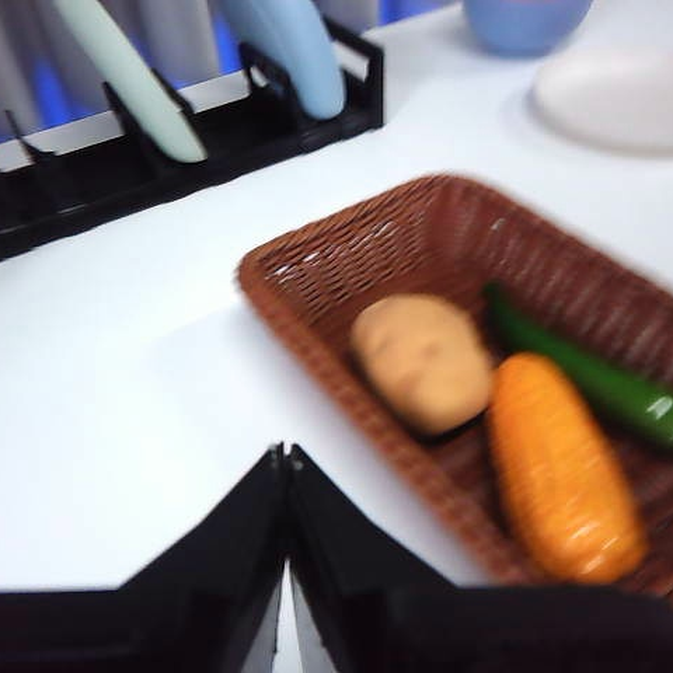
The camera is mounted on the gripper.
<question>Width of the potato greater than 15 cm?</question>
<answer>No.</answer>
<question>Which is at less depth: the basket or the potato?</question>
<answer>potato</answer>
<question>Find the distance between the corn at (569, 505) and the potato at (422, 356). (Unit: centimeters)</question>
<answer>9.8</answer>
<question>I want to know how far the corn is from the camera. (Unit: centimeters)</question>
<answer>27.6</answer>
